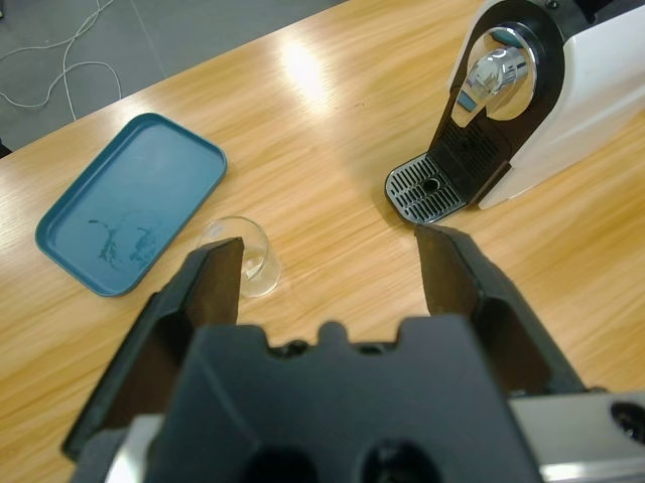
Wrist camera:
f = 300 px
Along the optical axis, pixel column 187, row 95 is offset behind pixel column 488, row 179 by 0.146 m.
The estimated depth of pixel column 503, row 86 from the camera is 0.210 m.
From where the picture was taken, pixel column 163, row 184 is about 0.404 m away.
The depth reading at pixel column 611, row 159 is 0.384 m.
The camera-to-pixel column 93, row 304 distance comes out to 0.362 m.
